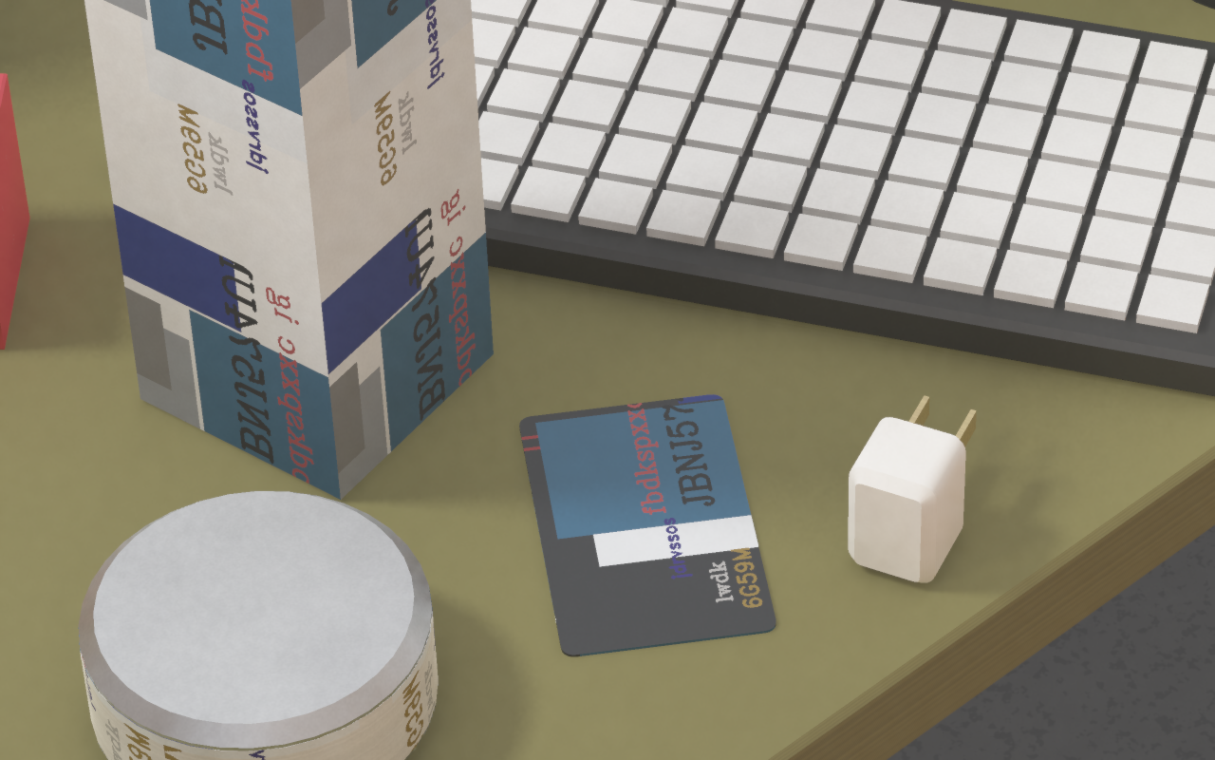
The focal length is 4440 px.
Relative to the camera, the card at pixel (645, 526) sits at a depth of 1127 millimetres.
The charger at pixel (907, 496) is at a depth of 1088 millimetres.
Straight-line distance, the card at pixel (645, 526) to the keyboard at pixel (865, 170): 134 millimetres.
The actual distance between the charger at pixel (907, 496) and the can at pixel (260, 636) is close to 163 millimetres.
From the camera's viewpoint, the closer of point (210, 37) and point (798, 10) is point (210, 37).
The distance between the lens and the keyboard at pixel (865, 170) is 1200 millimetres.
